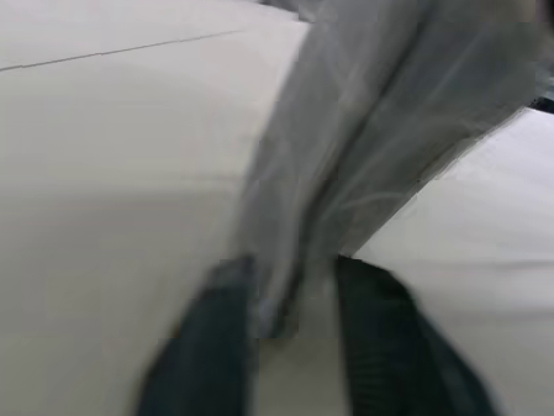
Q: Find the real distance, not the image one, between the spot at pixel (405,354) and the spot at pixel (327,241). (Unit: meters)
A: about 0.04 m
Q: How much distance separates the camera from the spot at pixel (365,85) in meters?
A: about 0.08 m
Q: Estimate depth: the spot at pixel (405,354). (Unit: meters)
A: about 0.07 m
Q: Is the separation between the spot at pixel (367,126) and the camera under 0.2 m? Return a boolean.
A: true
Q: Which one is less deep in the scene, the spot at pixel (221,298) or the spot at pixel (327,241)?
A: the spot at pixel (221,298)
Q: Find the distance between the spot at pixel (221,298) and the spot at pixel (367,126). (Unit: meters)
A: about 0.04 m
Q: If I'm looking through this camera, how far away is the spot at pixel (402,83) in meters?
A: about 0.08 m
